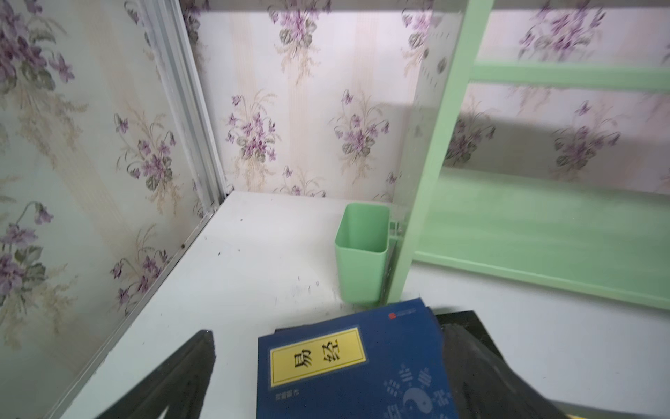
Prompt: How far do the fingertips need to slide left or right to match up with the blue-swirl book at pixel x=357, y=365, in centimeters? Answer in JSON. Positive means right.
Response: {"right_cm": 2.5}

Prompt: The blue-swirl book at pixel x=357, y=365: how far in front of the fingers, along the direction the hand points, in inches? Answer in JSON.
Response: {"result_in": 3.1}

